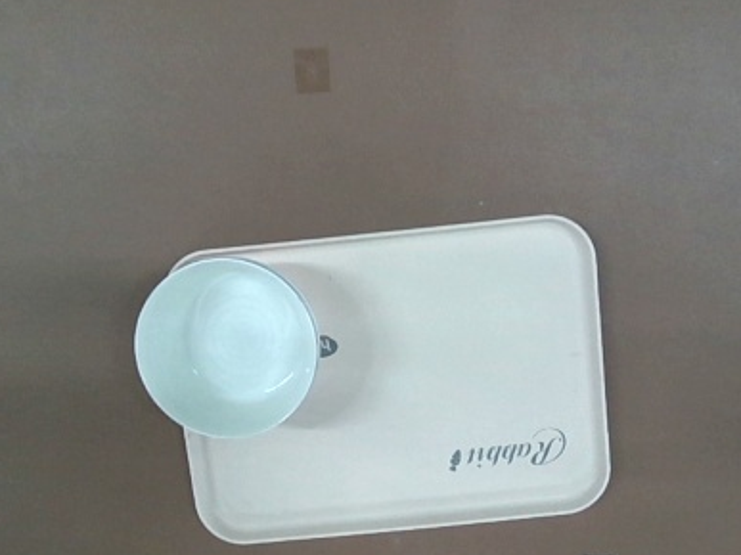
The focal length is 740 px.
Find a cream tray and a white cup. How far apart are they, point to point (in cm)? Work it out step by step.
Cream tray: pixel (445, 343), depth ≈ 53.6 cm
White cup: pixel (228, 345), depth ≈ 52.2 cm
Offset across the image ≈ 15.3 cm
Depth offset = 53.6 − 52.2 = 1.4 cm
Straight-line distance = √(offset across the image² + depth offset²) = √(15.3² + 1.4²) = 15.4 cm
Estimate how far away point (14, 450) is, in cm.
55.4
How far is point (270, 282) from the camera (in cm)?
49.5
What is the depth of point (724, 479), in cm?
54.9
